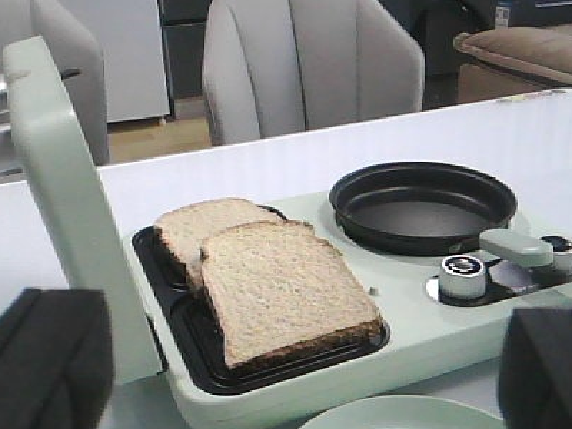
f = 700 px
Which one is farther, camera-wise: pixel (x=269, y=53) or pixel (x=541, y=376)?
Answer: Pixel (x=269, y=53).
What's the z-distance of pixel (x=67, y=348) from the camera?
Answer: About 9.2 cm.
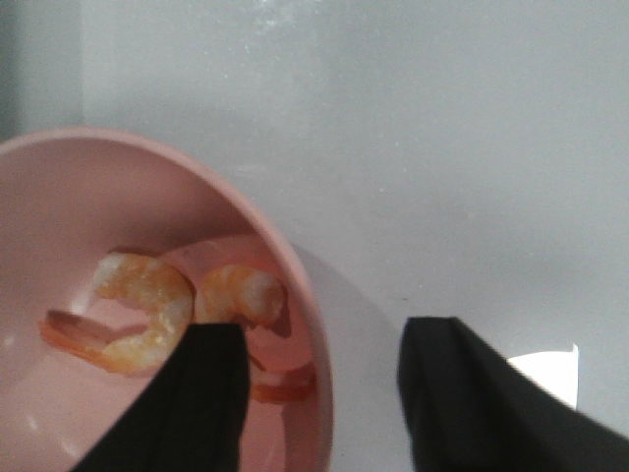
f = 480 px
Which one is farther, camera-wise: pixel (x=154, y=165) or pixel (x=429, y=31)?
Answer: Pixel (x=429, y=31).
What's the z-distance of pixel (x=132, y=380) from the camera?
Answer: About 18.0 cm.
